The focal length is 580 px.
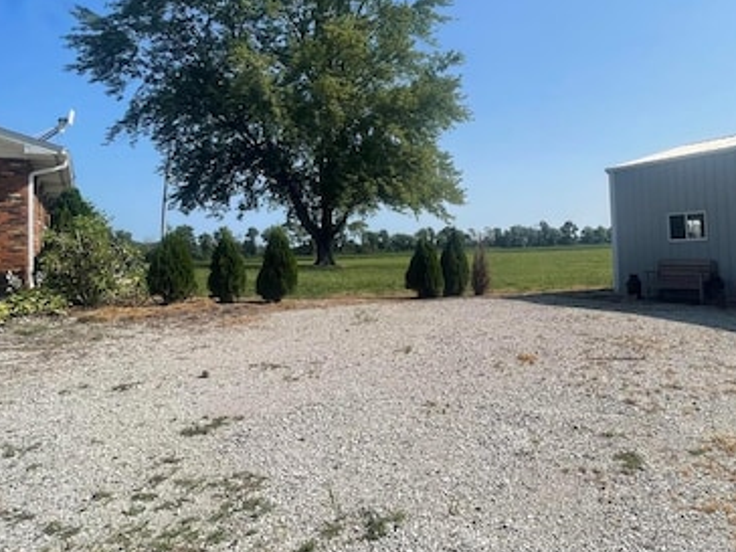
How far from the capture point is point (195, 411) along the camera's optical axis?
517cm

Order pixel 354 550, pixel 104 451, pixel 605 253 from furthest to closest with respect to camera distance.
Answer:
pixel 605 253 → pixel 104 451 → pixel 354 550

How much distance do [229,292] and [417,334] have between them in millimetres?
5578

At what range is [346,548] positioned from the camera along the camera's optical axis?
277 cm

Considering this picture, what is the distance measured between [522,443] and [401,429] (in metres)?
0.91

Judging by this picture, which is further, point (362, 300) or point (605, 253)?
point (605, 253)

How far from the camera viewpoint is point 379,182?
24.6m

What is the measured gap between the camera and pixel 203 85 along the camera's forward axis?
25.9 meters

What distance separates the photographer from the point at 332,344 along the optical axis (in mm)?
7897

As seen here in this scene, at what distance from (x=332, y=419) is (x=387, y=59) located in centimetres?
2325

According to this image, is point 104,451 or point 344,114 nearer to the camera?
point 104,451

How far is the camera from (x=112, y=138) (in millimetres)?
28084

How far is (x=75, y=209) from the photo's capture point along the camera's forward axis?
696 inches

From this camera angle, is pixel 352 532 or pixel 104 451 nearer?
pixel 352 532

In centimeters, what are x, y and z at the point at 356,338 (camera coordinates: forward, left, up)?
(832, 9, -85)

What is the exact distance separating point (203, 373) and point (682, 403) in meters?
4.71

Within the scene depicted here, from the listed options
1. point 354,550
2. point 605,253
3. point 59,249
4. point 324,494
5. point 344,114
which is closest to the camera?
point 354,550

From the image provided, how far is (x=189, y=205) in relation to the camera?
2804cm

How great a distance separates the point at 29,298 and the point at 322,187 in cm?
1599

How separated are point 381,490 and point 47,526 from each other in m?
1.62

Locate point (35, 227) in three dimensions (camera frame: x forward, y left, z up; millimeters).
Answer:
(13257, 6611, 1076)

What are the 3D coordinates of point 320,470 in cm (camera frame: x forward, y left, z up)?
(372, 25, -115)

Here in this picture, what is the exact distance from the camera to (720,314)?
9.31m
